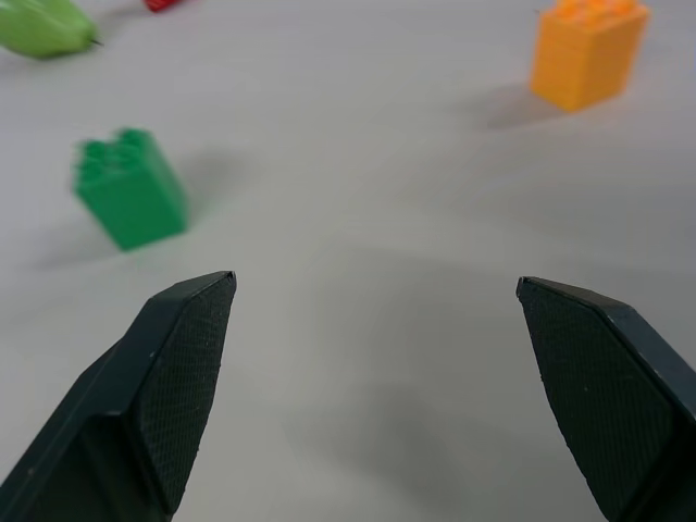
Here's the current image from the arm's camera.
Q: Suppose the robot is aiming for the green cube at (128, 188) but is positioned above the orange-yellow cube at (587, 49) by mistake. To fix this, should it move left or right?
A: left
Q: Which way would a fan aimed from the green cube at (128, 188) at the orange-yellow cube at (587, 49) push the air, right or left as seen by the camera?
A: right
